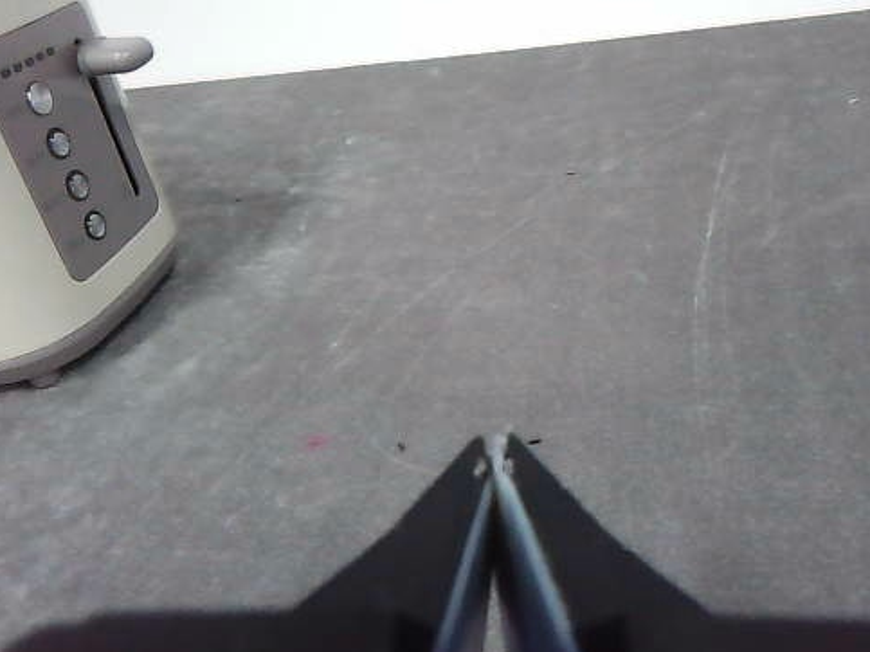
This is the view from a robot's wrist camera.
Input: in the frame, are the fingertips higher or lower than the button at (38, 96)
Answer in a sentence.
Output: The fingertips are lower in the frame.
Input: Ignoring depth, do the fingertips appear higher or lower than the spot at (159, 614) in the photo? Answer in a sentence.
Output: In the photo, the fingertips appear higher than the spot at (159, 614).
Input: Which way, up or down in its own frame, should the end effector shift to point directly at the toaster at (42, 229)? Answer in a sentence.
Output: To aim directly at the toaster at (42, 229), the end effector must shift, in its own frame, down.
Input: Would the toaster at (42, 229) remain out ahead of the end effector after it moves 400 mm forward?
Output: No
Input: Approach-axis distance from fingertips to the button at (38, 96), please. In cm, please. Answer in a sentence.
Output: Depth-wise, along the approach, the button at (38, 96) lies in front of the fingers by 25.7 cm.
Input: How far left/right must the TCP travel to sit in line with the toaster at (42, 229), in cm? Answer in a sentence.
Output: With respect to the gripper tips, the lateral displacement of the toaster at (42, 229) is 19.9 cm left.
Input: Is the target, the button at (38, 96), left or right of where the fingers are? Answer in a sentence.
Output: To line up with the button at (38, 96), the gripper must shift left.
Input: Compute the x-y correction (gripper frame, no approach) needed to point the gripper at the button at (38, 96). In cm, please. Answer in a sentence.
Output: To line the gripper up with the button at (38, 96) in its own frame, it should move 19.8 cm left and 2.6 cm up.
